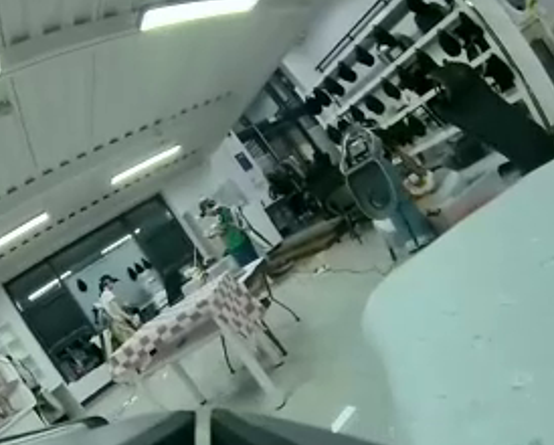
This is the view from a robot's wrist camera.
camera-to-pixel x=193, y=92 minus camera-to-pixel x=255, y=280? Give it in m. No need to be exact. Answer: 1.6 meters
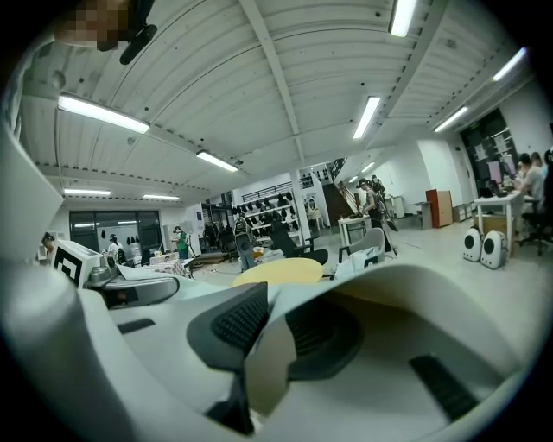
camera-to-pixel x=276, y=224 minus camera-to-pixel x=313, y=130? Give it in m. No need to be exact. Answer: -0.5 meters
